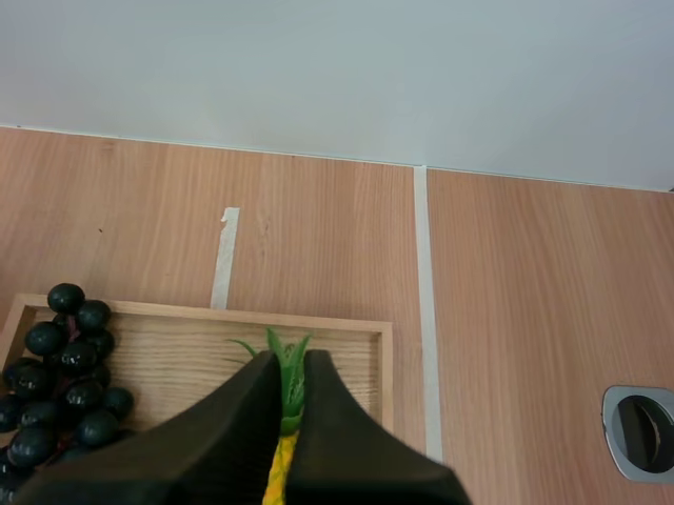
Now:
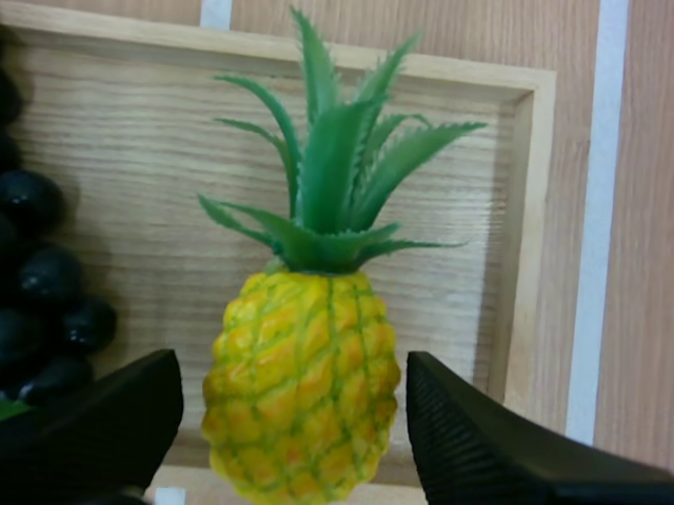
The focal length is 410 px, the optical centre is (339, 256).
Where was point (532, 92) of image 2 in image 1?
[381, 332]
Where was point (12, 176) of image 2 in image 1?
[110, 391]
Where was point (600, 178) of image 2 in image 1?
[430, 369]
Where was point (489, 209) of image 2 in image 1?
[368, 393]
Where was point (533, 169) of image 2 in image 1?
[385, 372]
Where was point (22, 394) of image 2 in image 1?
out of view
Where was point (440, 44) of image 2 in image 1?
[339, 303]
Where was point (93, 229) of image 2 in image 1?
[145, 417]
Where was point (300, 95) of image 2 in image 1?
[265, 336]
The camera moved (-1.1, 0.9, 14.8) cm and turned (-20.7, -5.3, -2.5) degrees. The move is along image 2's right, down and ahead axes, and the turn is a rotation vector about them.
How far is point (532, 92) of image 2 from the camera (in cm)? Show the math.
Match in image 1: (381, 332)
Lens distortion: small
Corrected for the turn = (381, 332) rotated by (20.7, 5.3, 2.5) degrees = (420, 185)
Parallax in x = 420 - 532 = -112 px
Pixels from centre = 420 - 339 = 81 px
Depth = (focal length * move right - pixels from centre * move ahead) / parallax = (410 * (-1.1) - 81 * 14.8) / (-112) = (-451 - 1198.8) / (-112) = -1649.8 / (-112) = 14.7 cm
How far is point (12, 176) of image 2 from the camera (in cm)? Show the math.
Match in image 1: (110, 391)
Lens distortion: small
Corrected for the turn = (110, 391) rotated by (20.7, 5.3, 2.5) degrees = (164, 227)
Parallax in x = 164 - 12 = 152 px
Pixels from centre = 164 - 339 = -175 px
Depth = (focal length * move right - pixels from centre * move ahead) / parallax = (410 * (-1.1) - (-175) * 14.8) / 152 = (-451 - (-2590)) / 152 = 2139 / 152 = 14.1 cm
